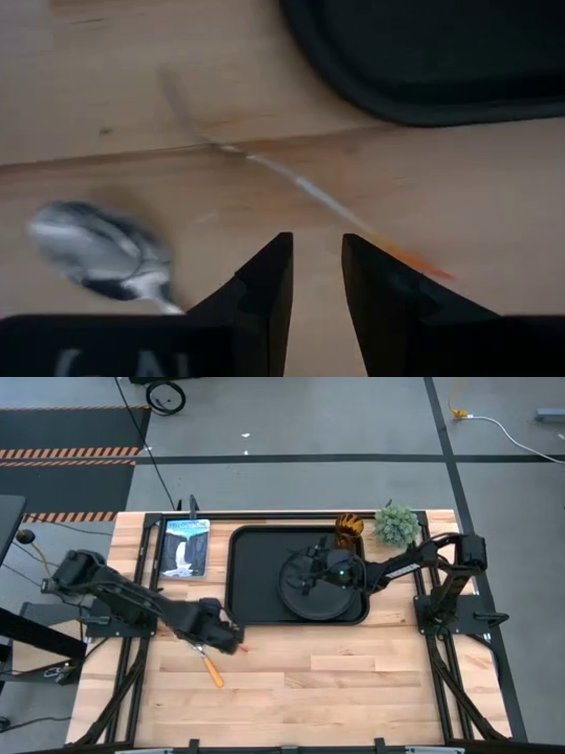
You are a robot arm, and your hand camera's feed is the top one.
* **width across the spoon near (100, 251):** 39 millimetres
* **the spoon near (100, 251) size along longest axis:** 68 millimetres
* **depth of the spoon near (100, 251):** 152 millimetres
